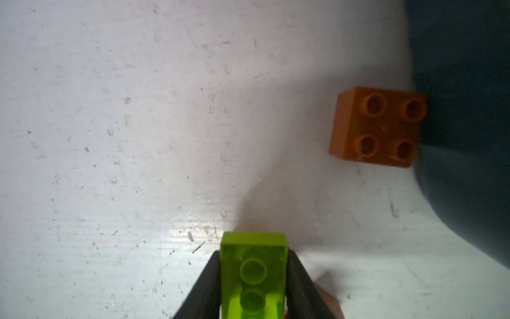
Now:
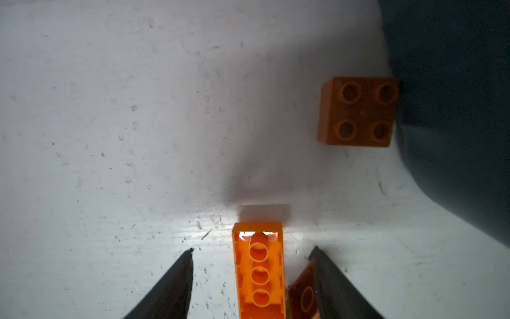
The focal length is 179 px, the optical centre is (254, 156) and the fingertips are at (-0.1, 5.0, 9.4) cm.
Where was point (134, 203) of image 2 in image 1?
[119, 206]
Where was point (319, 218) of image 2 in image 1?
[323, 238]
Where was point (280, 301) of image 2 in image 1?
out of view
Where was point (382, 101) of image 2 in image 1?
[408, 117]
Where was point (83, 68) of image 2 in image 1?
[73, 51]
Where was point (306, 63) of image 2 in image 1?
[323, 70]
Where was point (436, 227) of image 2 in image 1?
[447, 256]
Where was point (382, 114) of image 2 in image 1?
[406, 131]
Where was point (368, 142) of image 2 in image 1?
[389, 160]
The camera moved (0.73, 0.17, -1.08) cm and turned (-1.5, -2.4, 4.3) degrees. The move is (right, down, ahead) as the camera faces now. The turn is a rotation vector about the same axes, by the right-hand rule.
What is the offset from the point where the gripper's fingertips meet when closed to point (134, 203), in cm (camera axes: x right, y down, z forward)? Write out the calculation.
In image 1: (119, 206)
Lens distortion: small
Without the rotation = (119, 206) rotated by (1.5, 2.4, -4.3) degrees = (135, 209)
Parallax in y = 209 - 203 = 6 px, too small to triangulate
Estimated depth ≈ 13.2 cm
Right of the camera ≈ -8.8 cm
Down from the camera ≈ 3.3 cm
From the fingertips = (right, down, depth) - fingertips = (-8.8, 3.3, 13.2) - (-0.1, 5.0, 9.4) = (-8.7, -1.7, 3.8) cm
Between the fingers? no
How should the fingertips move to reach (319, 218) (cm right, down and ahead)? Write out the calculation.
In image 1: (323, 238)
Lens distortion: small
Without the rotation = (323, 238) rotated by (1.5, 2.4, -4.3) degrees = (337, 228)
Parallax in x = 337 - 319 = 18 px
Pixels from centre = 337 - 254 = 83 px
Depth = (focal length * move right - pixels from centre * move ahead) / parallax = (179 * 0.73 - 83 * (-1.08)) / 18 = (130.67 - (-89.64)) / 18 = 220.31 / 18 = 12.2 cm
Right of the camera ≈ 4.4 cm
Down from the camera ≈ 4.0 cm
From the fingertips = (right, down, depth) - fingertips = (4.4, 4.0, 12.2) - (-0.1, 5.0, 9.4) = (4.5, -1.0, 2.8) cm
Between the fingers? no
